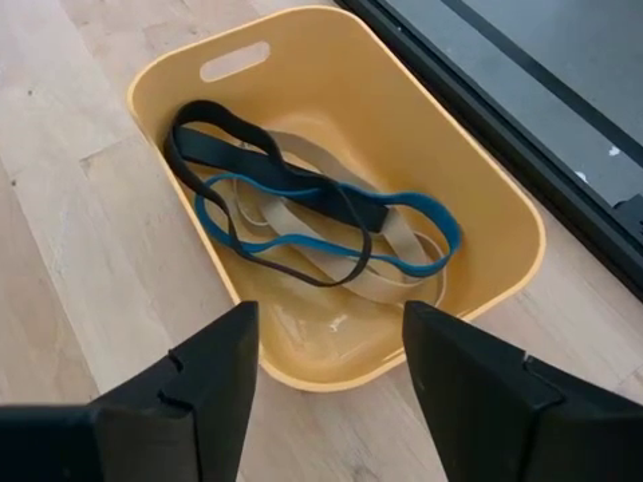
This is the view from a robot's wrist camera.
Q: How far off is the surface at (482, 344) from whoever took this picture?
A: 81 mm
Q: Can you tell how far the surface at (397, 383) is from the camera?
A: 243 mm
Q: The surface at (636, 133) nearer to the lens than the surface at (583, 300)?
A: nope
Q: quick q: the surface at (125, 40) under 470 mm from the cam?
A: yep
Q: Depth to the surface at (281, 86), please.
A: 292 mm
